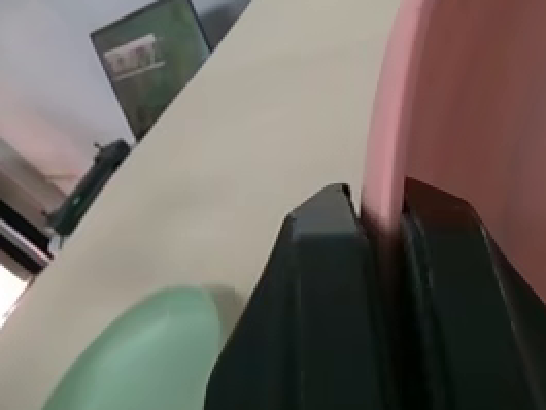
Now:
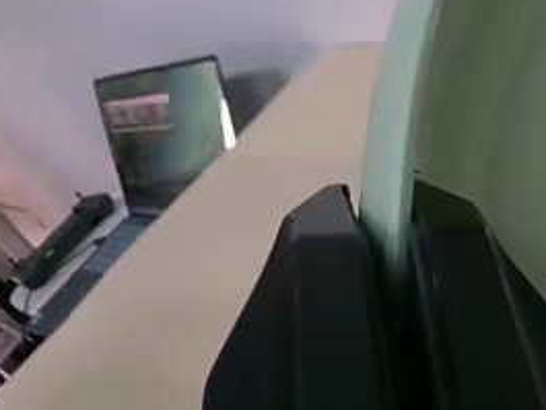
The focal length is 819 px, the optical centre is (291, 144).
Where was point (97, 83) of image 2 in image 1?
[93, 36]
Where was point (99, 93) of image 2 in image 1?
[97, 45]
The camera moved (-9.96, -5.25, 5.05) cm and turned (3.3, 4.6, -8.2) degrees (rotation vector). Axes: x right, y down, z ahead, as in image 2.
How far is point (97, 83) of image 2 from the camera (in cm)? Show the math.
Same point in image 1: (93, 36)
Lens distortion: small
Corrected for the turn = (93, 36) rotated by (-3.3, -4.6, 8.2) degrees = (38, 49)
Shift in x = 38 − 97 = -59 px
Pixels from centre = 38 − 291 = -253 px
Depth = (focal length × move right − pixels from centre × move ahead) / shift = (819 × (-9.96) − (-253) × 5.05) / (-59) = (-8157.24 − (-1277.65)) / (-59) = -6879.59 / (-59) = 116.6 cm
